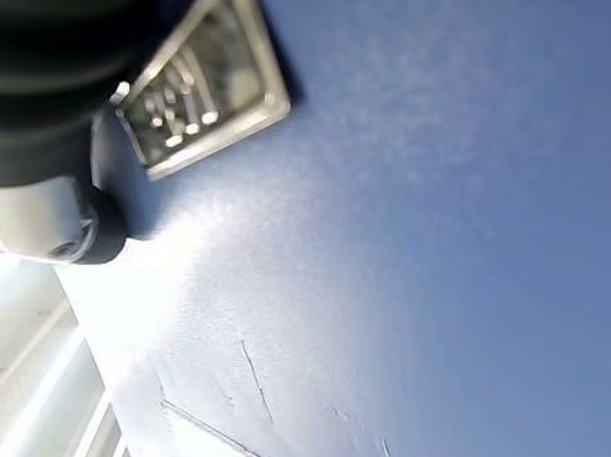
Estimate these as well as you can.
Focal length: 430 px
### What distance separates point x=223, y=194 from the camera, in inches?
4.4 in

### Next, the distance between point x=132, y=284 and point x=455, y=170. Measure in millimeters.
148 mm

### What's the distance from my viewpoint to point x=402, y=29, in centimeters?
6.2 cm

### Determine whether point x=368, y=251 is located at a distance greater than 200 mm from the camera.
nope

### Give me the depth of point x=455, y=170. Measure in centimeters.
6.6 cm

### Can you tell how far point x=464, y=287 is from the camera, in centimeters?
7.6 cm

